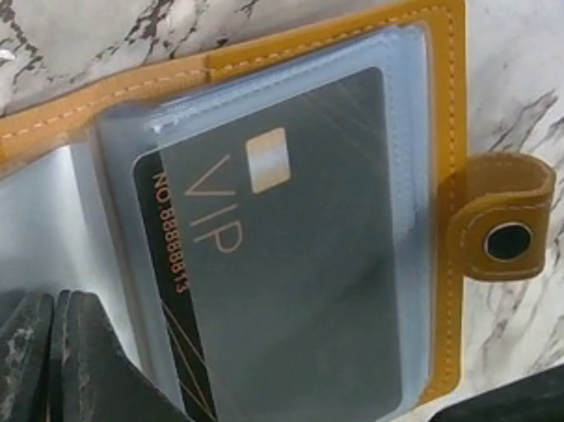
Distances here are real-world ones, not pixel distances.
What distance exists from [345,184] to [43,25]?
68 mm

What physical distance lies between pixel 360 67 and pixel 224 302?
0.170 feet

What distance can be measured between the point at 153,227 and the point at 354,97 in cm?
4.8

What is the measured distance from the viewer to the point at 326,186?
0.540 feet

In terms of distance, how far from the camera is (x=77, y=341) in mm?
111

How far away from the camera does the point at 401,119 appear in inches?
6.74

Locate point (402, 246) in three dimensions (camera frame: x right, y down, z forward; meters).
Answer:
(0.025, 0.008, 0.185)

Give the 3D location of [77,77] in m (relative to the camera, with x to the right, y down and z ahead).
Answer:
(-0.037, -0.024, 0.141)

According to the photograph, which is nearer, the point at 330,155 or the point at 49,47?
the point at 49,47

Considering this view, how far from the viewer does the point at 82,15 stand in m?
0.14

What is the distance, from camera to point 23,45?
0.13 metres

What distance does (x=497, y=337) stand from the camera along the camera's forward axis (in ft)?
0.90

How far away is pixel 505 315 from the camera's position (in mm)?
273

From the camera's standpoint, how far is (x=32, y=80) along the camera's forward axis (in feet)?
0.44

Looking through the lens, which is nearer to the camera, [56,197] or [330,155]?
[56,197]

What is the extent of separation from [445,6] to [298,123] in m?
0.05

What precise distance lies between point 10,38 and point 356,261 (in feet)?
0.28

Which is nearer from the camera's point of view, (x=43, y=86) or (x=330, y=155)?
(x=43, y=86)

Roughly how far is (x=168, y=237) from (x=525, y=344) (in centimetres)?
17.7

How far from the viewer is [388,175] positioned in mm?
175

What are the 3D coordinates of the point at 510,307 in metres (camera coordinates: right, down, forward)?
(0.069, 0.030, 0.274)
